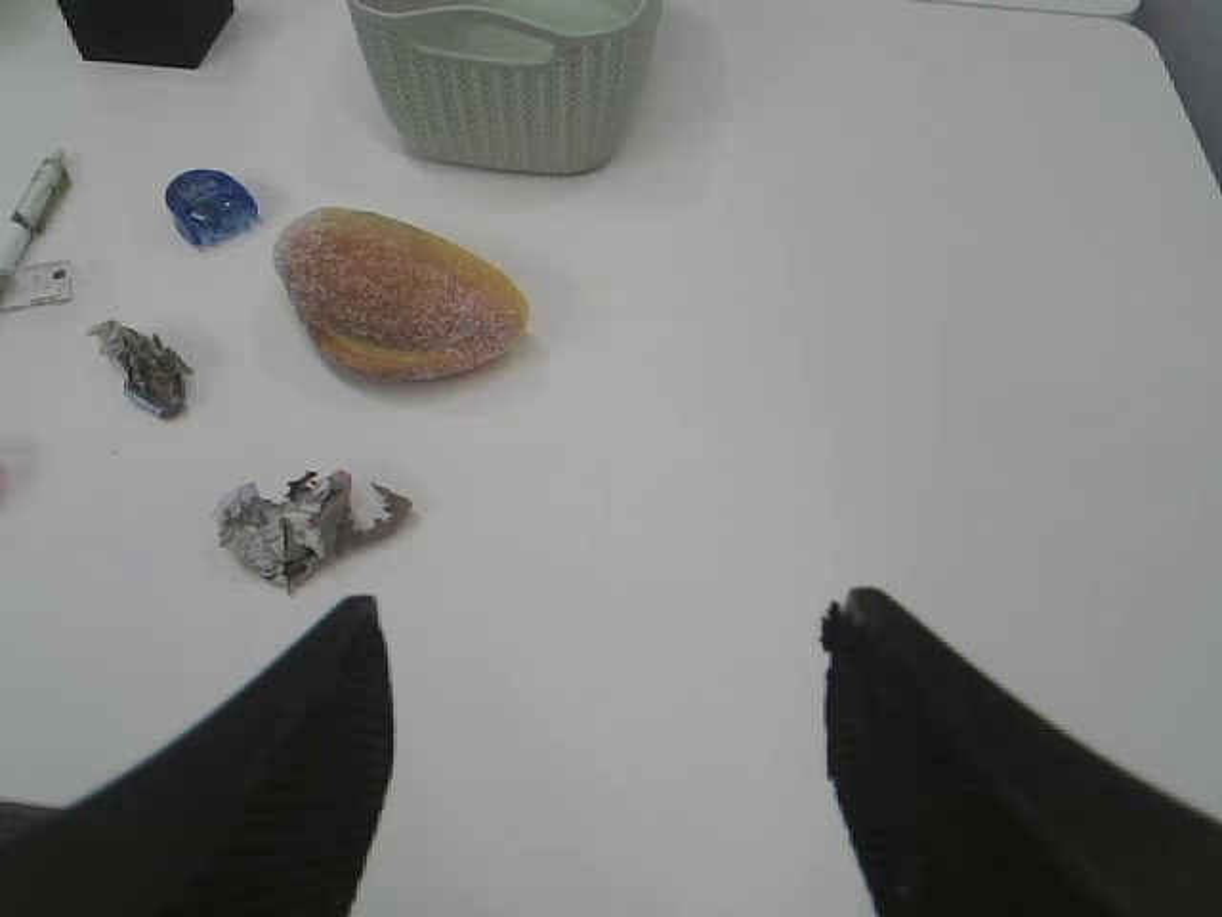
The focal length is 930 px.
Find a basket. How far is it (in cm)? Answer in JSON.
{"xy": [508, 79], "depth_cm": 44.9}
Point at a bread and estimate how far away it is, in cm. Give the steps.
Position in the image: (401, 291)
Endpoints: (276, 263), (517, 343)
Apparent span = √((517 − 276)² + (343 − 263)²) = 254 px
True span ≈ 10.7 cm
Depth = focal length × true span / apparent span = 930 × 10.7 / 254 = 39.2 cm
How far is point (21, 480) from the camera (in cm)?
38.9
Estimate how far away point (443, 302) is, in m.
0.387
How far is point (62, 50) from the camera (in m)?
0.572
